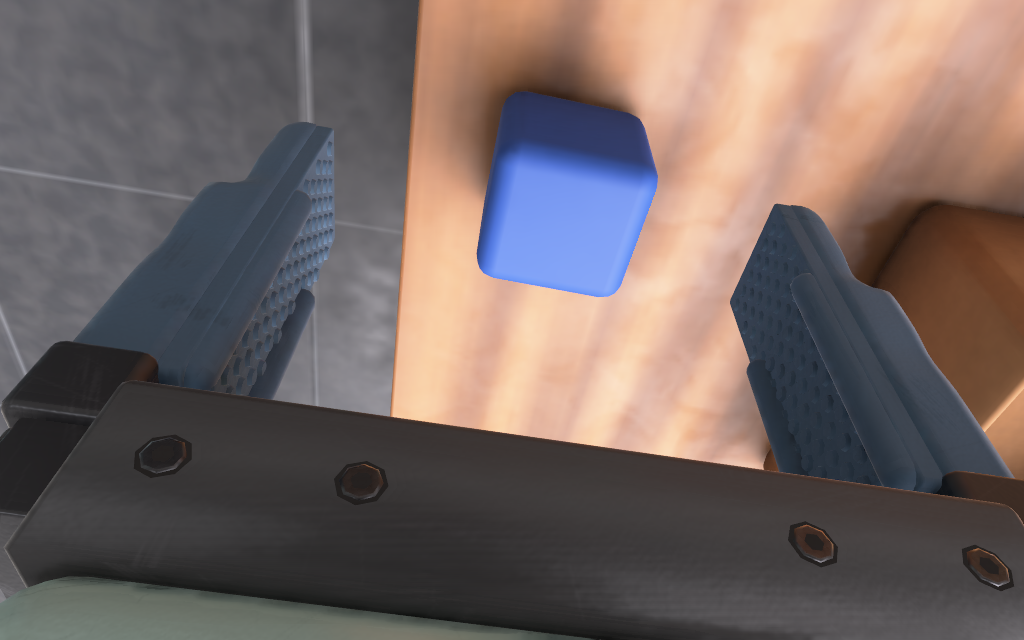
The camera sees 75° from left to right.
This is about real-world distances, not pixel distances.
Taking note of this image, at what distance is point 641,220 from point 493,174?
0.156 ft

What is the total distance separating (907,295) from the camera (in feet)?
0.815

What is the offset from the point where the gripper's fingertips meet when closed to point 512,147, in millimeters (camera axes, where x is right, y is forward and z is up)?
(-8, 43, 28)

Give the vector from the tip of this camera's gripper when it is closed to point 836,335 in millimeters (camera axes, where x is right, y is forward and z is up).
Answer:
(46, -40, -25)

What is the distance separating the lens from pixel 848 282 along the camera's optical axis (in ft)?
0.401

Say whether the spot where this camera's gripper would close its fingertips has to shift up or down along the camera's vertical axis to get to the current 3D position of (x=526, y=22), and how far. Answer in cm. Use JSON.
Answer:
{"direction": "up", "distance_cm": 7.4}

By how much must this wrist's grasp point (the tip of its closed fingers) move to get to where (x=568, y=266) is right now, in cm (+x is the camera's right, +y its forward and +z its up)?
(1.0, 6.4, -0.5)

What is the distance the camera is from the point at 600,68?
226mm

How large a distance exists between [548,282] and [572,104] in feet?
0.197

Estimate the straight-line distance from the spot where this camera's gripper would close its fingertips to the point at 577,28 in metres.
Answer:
0.099

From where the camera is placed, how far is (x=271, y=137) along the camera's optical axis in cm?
103.9

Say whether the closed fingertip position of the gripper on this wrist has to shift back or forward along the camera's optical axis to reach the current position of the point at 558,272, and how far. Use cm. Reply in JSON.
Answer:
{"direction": "forward", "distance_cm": 6.6}

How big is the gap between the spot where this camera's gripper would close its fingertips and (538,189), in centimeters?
5.0

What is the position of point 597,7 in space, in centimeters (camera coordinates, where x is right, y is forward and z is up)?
(2.7, 21.4, 9.9)

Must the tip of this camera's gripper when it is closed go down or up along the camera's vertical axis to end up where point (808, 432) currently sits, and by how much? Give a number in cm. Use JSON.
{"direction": "down", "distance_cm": 4.2}

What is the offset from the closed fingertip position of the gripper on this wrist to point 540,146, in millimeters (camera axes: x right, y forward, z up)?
(0, 44, 28)

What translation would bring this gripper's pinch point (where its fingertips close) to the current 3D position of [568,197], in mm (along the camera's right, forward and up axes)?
(9, 49, 14)

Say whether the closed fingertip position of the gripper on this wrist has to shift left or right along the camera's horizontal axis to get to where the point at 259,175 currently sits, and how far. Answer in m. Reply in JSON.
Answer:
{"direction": "left", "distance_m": 0.053}

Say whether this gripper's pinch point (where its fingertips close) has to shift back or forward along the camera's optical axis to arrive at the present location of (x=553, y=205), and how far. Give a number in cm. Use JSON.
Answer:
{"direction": "forward", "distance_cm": 5.1}

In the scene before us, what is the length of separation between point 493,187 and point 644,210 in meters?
0.046
